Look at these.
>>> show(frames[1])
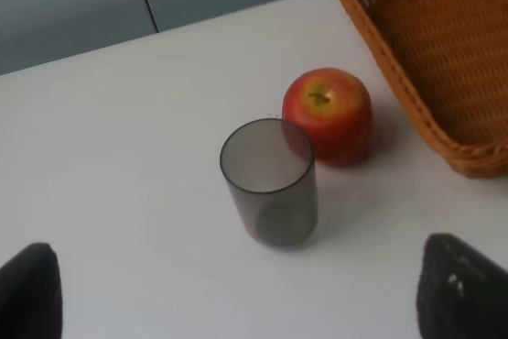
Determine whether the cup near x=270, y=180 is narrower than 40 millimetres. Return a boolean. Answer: false
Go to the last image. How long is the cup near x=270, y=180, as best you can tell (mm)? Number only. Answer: 106
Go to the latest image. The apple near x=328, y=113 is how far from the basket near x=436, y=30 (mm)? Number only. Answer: 206
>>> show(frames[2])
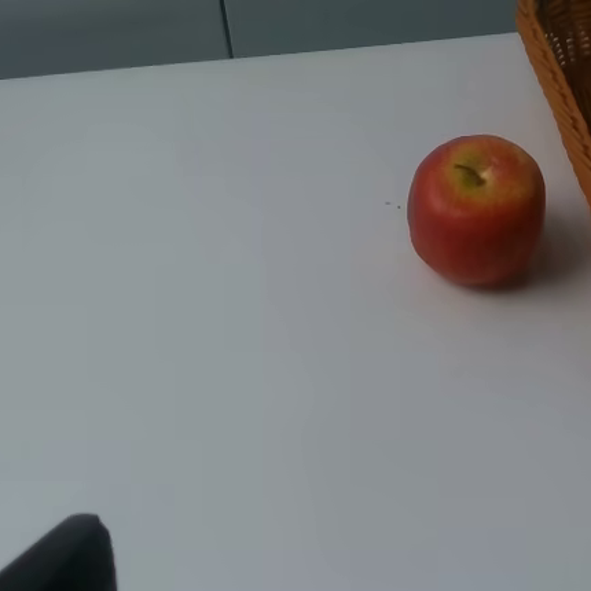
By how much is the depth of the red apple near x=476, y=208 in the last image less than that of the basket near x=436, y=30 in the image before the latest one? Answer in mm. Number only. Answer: 132
